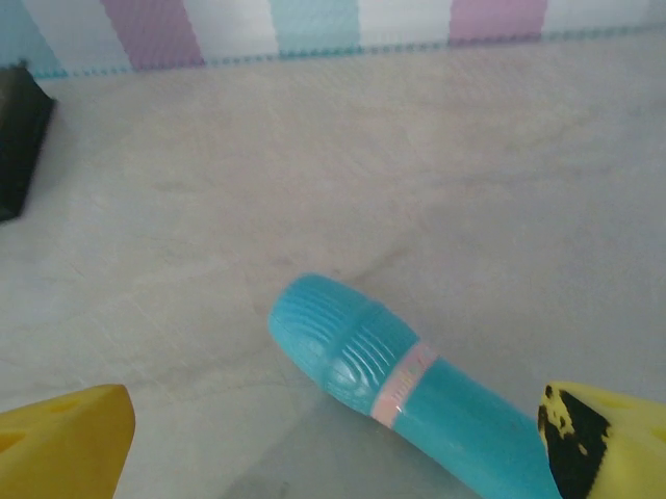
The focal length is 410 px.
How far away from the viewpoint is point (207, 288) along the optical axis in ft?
0.787

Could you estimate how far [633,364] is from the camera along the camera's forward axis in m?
0.184

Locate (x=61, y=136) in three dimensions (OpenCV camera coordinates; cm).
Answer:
(-24.2, -10.4, 36.8)

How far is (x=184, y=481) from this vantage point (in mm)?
175

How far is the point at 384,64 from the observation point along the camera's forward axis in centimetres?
38.0

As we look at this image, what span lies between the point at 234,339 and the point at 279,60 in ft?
1.015

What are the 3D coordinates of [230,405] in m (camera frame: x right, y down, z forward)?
(-0.046, 0.074, 0.194)

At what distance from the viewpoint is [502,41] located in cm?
40.1

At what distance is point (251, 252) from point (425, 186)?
121 millimetres

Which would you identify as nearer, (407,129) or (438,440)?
(438,440)

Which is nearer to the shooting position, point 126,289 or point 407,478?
point 407,478

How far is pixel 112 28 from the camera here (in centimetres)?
43.5

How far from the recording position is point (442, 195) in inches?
10.40

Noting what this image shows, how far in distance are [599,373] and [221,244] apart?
0.703ft

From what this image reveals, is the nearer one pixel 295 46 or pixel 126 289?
pixel 126 289

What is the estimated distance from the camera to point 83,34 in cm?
44.3

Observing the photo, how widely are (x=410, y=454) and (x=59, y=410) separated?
0.456 feet

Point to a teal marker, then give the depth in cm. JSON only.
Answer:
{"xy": [416, 386], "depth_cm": 15.0}
